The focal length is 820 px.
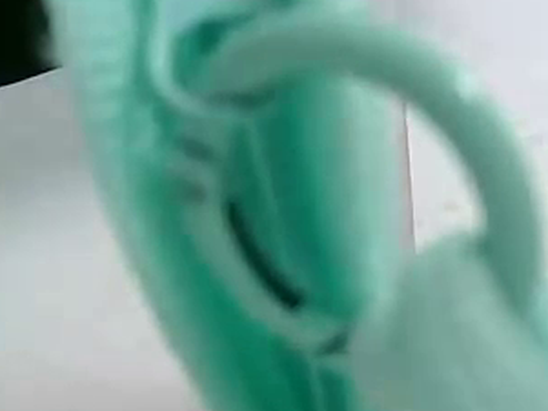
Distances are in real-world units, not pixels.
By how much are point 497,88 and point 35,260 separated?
22.2 cm

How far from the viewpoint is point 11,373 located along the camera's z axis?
0.31m

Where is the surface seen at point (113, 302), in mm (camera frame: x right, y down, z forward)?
(-62, 38, 326)

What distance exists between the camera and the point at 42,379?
303mm

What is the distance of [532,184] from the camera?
1.080 feet

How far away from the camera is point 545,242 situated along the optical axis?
304 millimetres

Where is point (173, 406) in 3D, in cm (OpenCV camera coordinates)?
(-3.4, 6.8, 28.2)

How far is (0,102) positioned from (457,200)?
255mm

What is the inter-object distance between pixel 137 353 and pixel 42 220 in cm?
9.7

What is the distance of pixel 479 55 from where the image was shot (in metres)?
0.41

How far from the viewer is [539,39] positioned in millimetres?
409

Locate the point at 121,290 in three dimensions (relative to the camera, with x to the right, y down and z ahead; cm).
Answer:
(-6.0, 3.3, 33.0)

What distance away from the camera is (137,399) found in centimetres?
28.8

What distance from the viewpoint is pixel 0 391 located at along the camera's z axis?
30.3 cm

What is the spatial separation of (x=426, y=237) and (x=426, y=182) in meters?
0.03

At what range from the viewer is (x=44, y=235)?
36.4 cm
